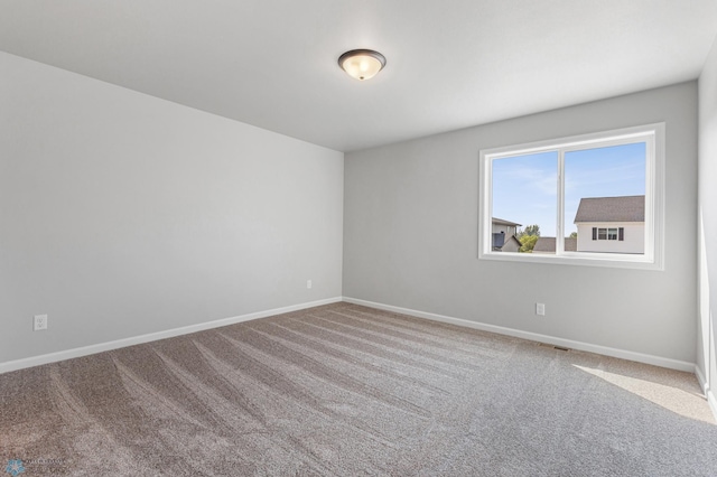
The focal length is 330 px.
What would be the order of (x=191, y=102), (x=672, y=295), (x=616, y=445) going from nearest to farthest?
(x=616, y=445) → (x=672, y=295) → (x=191, y=102)

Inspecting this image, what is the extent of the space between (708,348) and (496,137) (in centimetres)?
275

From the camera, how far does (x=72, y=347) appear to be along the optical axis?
2984 millimetres

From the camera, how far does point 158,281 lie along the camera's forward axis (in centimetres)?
354

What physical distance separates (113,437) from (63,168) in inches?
95.0

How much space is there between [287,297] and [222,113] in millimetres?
2618

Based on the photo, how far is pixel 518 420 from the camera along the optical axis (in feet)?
6.91

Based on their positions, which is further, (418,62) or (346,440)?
(418,62)

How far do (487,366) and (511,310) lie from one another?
117 cm

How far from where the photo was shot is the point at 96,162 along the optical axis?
3113 mm

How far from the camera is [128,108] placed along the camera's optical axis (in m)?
3.29

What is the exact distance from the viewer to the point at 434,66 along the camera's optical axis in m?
2.75

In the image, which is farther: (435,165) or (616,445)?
(435,165)

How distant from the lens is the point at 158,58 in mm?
2713

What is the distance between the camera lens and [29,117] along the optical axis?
276 cm

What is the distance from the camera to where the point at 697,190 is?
2.82m

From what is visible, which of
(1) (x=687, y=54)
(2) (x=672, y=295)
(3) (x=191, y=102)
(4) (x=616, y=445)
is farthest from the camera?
(3) (x=191, y=102)

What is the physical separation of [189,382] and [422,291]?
10.2ft

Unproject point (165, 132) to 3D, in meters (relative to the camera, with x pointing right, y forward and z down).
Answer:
(-2.11, 3.56, -1.15)

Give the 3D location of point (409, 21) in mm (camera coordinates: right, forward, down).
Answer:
(341, 2186, -1449)

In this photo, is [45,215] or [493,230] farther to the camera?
[493,230]

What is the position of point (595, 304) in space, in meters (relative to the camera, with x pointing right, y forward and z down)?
(2.41, 3.32, 0.67)

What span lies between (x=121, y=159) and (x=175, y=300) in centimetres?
157
